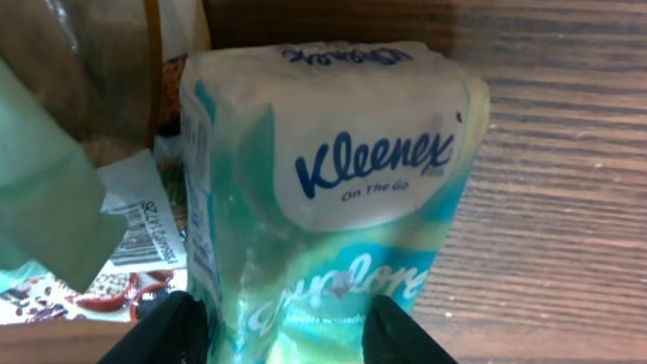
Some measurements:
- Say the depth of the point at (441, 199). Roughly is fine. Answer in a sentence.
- The point at (441, 199) has a depth from the camera of 3 inches.
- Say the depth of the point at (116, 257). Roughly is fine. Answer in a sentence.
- The point at (116, 257) has a depth from the camera of 4 inches.
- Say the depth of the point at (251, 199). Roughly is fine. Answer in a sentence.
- The point at (251, 199) has a depth from the camera of 3 inches.
